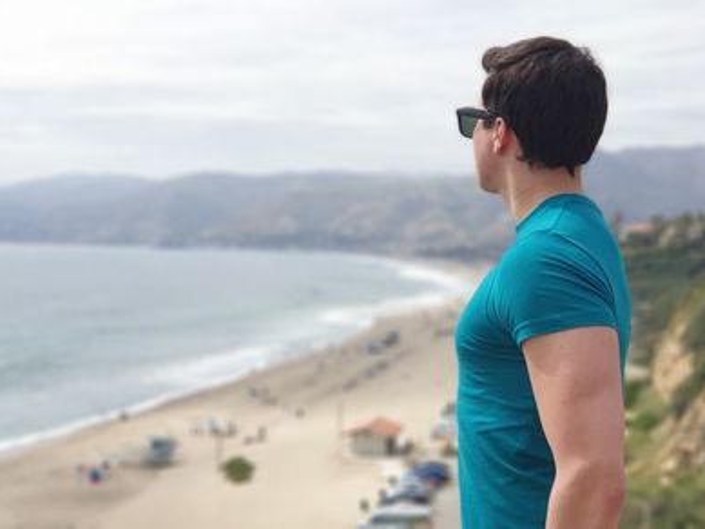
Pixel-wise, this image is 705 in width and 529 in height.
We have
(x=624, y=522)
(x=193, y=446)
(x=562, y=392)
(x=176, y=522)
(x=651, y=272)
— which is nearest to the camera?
(x=562, y=392)

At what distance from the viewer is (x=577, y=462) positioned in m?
1.50

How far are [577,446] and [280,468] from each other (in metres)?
28.6

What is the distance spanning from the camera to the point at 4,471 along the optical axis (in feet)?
99.3

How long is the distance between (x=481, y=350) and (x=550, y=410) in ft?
0.63

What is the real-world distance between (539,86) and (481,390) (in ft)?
1.59

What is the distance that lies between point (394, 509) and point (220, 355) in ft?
115

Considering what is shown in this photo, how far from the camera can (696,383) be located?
60.5ft

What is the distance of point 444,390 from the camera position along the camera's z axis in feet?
137

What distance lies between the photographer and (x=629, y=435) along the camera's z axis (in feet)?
68.1

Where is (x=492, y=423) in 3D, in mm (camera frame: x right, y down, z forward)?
(219, 249, 1706)

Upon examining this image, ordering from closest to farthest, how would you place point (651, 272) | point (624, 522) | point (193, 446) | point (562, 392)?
point (562, 392) < point (624, 522) < point (193, 446) < point (651, 272)

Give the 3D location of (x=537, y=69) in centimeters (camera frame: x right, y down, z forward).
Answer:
(28, -29, 164)

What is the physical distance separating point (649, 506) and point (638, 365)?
696 inches

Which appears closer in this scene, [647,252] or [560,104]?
[560,104]

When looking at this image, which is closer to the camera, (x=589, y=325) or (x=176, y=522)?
(x=589, y=325)

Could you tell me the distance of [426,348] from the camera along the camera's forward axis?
5519 centimetres

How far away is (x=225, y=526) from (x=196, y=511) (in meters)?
1.82

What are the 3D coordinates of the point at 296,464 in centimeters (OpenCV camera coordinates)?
(-154, 550, 2976)

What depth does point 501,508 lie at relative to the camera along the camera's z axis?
1714mm

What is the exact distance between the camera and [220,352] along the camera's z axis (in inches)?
2242

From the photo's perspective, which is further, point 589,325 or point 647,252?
point 647,252

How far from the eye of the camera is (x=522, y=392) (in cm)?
166
